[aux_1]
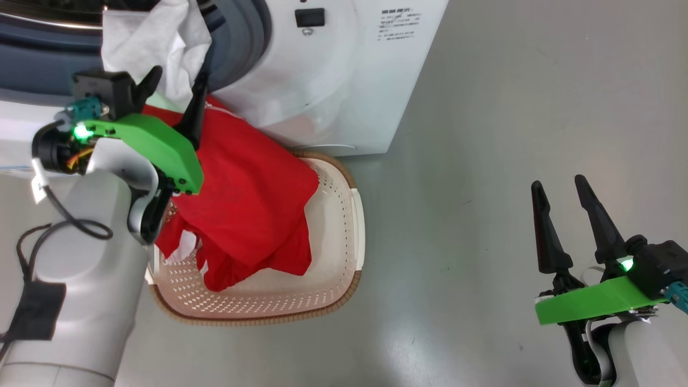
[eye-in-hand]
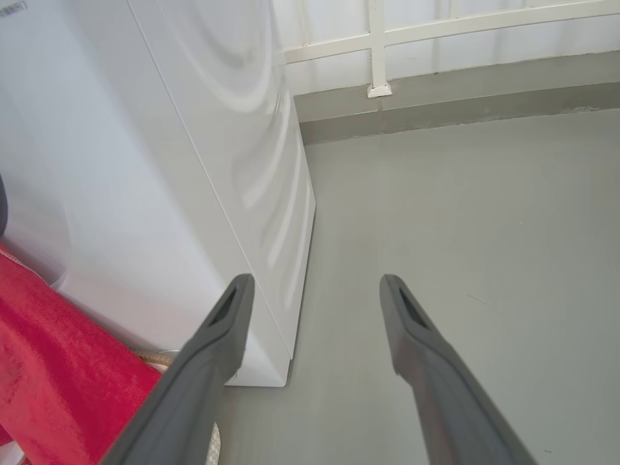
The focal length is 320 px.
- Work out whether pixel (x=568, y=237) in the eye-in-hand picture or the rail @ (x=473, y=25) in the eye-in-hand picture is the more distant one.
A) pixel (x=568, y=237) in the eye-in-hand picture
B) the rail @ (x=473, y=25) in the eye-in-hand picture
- B
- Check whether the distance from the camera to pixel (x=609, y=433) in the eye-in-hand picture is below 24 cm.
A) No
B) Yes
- A
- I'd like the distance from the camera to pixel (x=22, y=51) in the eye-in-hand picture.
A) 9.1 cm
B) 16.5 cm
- B
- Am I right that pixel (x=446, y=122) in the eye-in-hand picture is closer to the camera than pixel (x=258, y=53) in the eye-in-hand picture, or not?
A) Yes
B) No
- B
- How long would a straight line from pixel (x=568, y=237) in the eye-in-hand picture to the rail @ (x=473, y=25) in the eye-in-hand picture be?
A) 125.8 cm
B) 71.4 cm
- B
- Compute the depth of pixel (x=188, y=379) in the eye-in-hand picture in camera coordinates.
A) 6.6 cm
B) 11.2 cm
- A
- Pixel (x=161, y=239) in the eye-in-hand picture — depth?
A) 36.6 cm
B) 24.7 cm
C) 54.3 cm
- B
